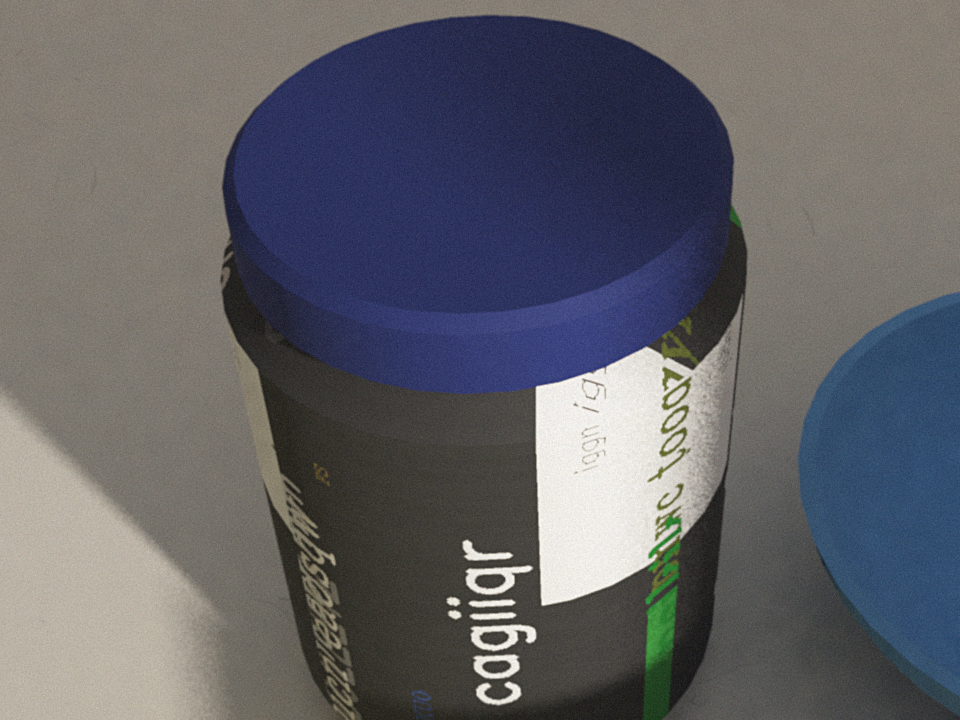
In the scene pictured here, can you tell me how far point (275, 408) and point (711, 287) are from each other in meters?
0.067

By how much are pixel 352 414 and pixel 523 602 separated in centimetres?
4.4

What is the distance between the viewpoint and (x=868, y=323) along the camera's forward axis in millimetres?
359

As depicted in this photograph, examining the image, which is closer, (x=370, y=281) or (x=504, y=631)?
(x=370, y=281)

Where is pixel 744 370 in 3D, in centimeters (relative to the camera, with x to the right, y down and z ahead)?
(6.1, 0.2, 35.0)

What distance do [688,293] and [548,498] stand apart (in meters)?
0.035

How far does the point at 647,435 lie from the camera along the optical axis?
0.716ft

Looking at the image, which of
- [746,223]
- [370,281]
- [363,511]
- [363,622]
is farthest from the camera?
[746,223]

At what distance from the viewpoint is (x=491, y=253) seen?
20.7 centimetres

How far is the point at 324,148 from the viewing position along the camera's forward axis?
0.740 ft

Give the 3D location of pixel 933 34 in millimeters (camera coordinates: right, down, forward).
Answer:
(132, -95, 442)

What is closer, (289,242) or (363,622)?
(289,242)

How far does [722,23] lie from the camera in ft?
1.483

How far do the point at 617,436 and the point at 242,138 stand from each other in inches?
2.83

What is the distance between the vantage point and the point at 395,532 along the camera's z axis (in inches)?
8.91

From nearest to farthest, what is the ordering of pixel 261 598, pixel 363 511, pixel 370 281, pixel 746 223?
pixel 370 281 < pixel 363 511 < pixel 261 598 < pixel 746 223

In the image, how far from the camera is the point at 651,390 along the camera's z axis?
8.41 inches

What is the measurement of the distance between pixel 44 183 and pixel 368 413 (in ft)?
0.763

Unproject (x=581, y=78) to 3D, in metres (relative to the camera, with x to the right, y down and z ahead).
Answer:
(0.016, -0.043, 0.235)

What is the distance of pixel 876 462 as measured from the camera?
30.8 centimetres

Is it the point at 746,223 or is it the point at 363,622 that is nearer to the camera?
the point at 363,622

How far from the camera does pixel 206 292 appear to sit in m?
0.378
